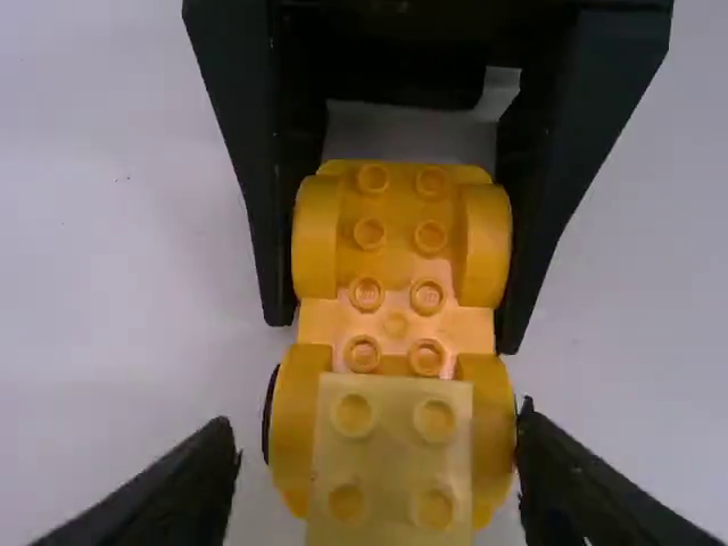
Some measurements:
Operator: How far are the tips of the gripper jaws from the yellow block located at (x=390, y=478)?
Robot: approx. 0.011 m
